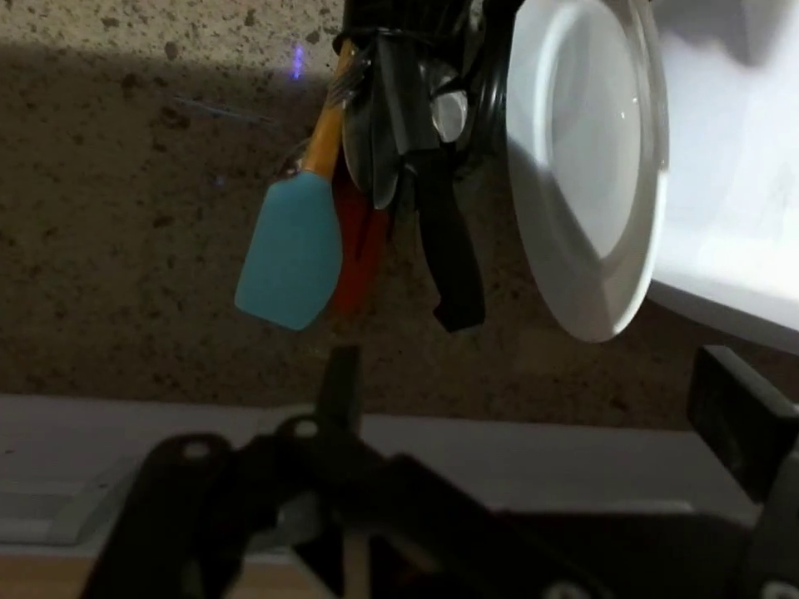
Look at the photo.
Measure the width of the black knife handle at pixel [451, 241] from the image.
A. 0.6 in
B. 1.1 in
B
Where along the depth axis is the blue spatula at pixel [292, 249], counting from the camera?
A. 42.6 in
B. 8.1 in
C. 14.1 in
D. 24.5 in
C
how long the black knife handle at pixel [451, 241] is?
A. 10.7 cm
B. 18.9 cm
A
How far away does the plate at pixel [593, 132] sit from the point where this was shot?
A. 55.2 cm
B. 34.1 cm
B
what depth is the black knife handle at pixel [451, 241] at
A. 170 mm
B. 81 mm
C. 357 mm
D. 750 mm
C
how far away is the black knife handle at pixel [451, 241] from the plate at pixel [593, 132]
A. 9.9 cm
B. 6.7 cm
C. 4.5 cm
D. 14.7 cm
A
